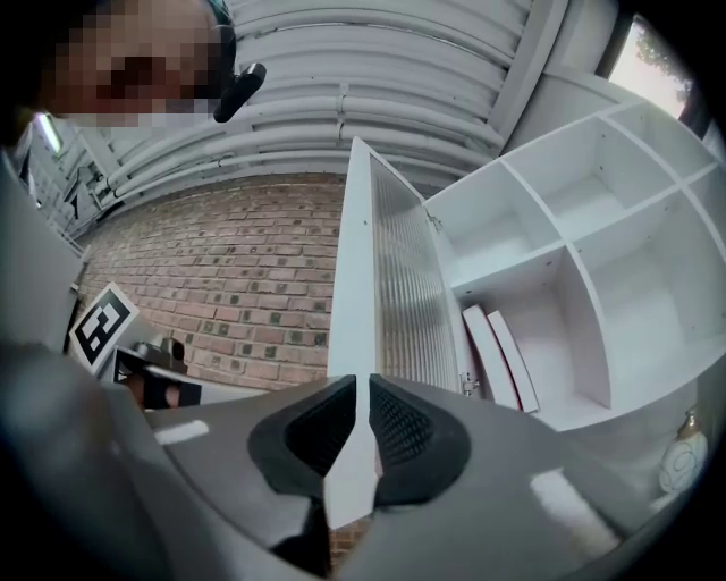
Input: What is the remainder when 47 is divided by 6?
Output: The remainder is 5.
Input: Between the point at 210,267 and the cabinet door near 353,261, which is at greater depth? Answer in a sentence.
Output: The point at 210,267 is farther.
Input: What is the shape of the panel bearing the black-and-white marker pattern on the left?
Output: The panel bearing the marker pattern is square.
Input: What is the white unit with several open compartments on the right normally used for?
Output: It is normally used for storing or displaying items.
Input: Estimate the camera's range to the point at 430,269. Measure in centimeters. Answer in a sentence.
Output: That's 33.7 centimetres.
Input: distance from the cabinet door near 353,261 to the ribbed inner panel near 408,283? Measure in centimeters. Tell me briefly.
Output: Somewhere around 11.1 centimetres.
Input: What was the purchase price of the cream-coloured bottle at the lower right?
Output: The purchase price of the bottle cannot be determined from the photo.
